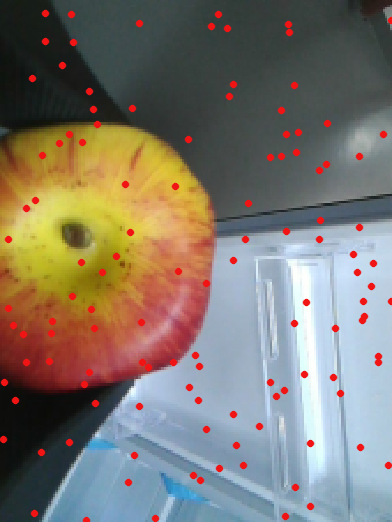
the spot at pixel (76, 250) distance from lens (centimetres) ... 9
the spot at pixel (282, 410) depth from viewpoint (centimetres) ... 42
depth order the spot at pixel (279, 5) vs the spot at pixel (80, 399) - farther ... spot at pixel (279, 5)
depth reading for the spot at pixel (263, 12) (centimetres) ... 224
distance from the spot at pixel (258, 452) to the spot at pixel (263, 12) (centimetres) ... 236
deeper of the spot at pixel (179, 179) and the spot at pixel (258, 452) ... spot at pixel (258, 452)
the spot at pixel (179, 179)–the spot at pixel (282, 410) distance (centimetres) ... 38
